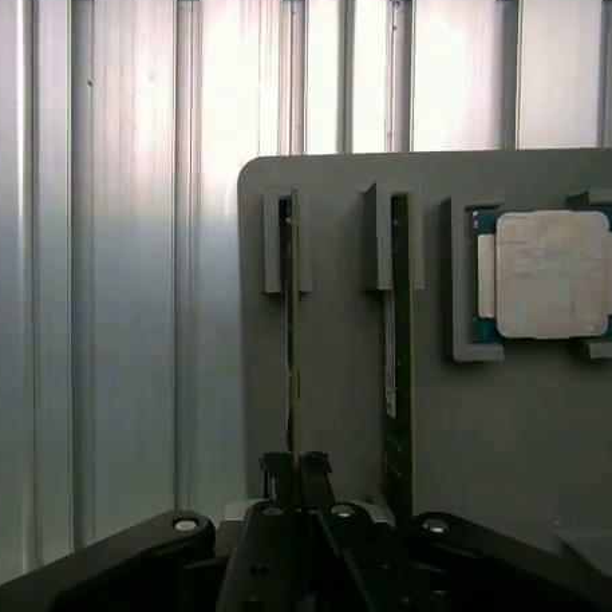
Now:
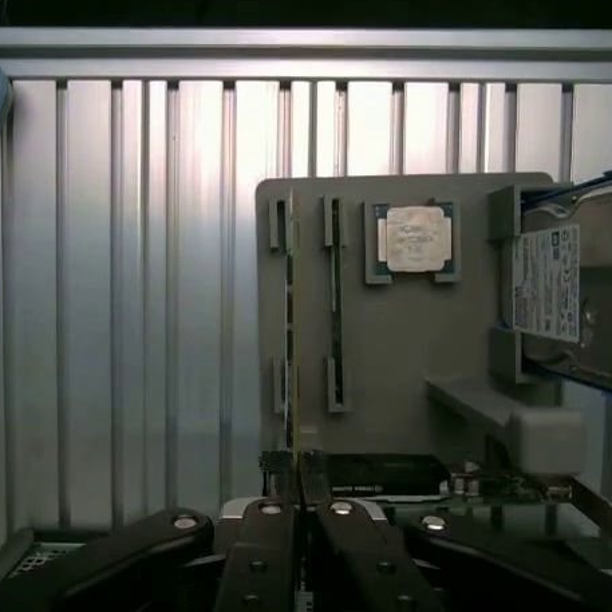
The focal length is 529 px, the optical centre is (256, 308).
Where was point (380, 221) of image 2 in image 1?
[484, 239]
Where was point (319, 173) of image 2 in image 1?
[358, 144]
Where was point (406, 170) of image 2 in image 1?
[522, 139]
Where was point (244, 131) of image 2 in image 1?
[217, 68]
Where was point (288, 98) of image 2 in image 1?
[299, 10]
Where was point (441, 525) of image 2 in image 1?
on the gripper
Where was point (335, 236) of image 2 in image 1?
[397, 267]
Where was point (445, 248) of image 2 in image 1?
[609, 292]
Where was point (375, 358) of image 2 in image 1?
[466, 498]
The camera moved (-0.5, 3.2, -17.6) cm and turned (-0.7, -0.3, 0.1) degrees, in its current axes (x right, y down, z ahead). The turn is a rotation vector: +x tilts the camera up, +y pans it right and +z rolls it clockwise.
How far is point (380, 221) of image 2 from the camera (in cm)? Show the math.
Same point in image 1: (484, 239)
Lens distortion: small
Without the rotation = (484, 239) rotated by (0.7, 0.3, -0.1) degrees = (488, 232)
Shift in x = 488 − 380 = 108 px
Pixels from centre = 488 − 256 = 232 px
Depth = (focal length × move right − pixels from centre × move ahead) ÷ shift = (529 × (-0.5) − 232 × (-17.6)) ÷ 108 = (-264.5 − (-4083.2)) ÷ 108 = 3818.7 ÷ 108 = 35.4 cm
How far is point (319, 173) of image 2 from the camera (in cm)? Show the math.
Same point in image 1: (358, 144)
Lens distortion: small
Without the rotation = (358, 144) rotated by (0.7, 0.3, -0.1) degrees = (361, 137)
Shift in x = 361 − 319 = 42 px
Pixels from centre = 361 − 256 = 105 px
Depth = (focal length × move right − pixels from centre × move ahead) ÷ shift = (529 × (-0.5) − 105 × (-17.6)) ÷ 42 = (-264.5 − (-1848)) ÷ 42 = 1583.5 ÷ 42 = 37.7 cm
